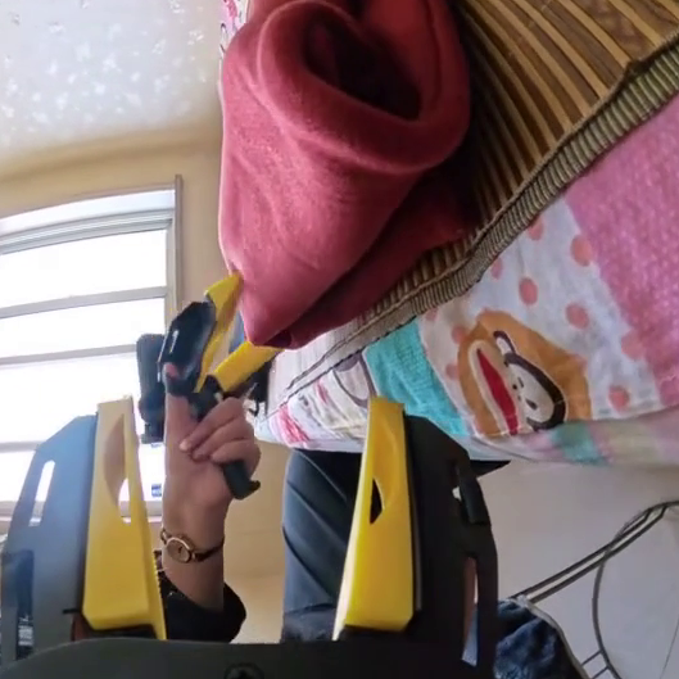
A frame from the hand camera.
<question>Which is closest to the camera between the spot at <198, 283> and the spot at <342, 438>?</question>
<answer>The spot at <342, 438></answer>
<question>Distance of the spot at <217, 265> from the lens?</question>
<answer>195.8 centimetres</answer>
<question>Need depth of the spot at <406, 240> from the camera.</question>
<answer>26.5 centimetres</answer>
<question>From the camera, how far is the spot at <349, 308>?</question>
<answer>34.8 centimetres</answer>
<question>Looking at this photo, would you say the spot at <449, 422> is nearer to the camera than the spot at <213, 131>? Reply YES or NO.</question>
<answer>YES</answer>
<question>Tell me how far it is between the spot at <217, 265> and the spot at <349, 308>.</question>
<answer>179.8 centimetres</answer>
<question>Determine the distance from the spot at <198, 283> to the spot at <449, 422>.</question>
<answer>192.3 centimetres</answer>
